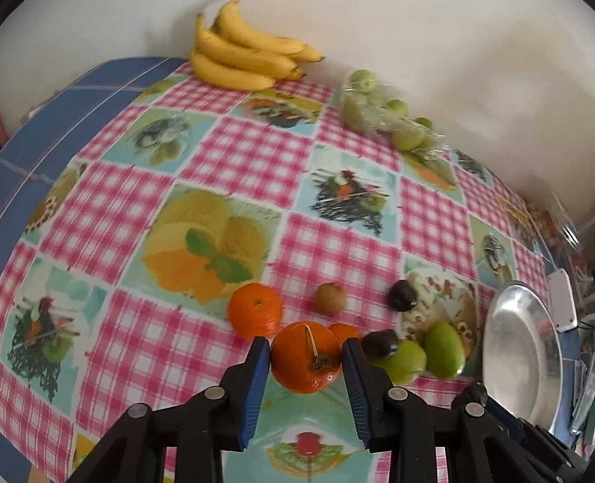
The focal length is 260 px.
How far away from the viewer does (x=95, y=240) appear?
0.194 metres

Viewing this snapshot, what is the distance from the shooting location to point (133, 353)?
157 mm

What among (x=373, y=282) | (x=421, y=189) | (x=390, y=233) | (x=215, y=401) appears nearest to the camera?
(x=215, y=401)

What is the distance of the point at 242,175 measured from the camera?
267 mm

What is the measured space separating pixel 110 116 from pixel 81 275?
0.261 m

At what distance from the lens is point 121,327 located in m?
0.164

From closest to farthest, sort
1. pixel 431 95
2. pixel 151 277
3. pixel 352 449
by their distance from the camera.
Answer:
pixel 352 449
pixel 151 277
pixel 431 95

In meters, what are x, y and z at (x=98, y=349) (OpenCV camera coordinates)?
(-0.158, 0.078, 0.149)

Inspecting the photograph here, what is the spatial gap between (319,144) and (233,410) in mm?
317

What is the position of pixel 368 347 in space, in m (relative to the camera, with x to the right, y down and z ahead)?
(0.049, 0.072, 0.164)

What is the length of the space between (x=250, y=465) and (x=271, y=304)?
4.82 inches

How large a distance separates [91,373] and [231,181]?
8.75 inches

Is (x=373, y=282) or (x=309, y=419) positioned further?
(x=373, y=282)

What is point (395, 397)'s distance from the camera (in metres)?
0.065

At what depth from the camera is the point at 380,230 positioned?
0.895 feet

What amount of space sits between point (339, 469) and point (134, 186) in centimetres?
32.2

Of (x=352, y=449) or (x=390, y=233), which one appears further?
(x=390, y=233)

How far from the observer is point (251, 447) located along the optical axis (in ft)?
0.464

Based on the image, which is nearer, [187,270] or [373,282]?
[187,270]

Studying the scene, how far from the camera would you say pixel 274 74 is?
13.72 inches

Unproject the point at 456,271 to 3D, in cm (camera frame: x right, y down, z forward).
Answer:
(19.2, 3.1, 27.4)

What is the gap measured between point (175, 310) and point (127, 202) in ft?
0.417

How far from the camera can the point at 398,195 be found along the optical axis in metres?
0.312
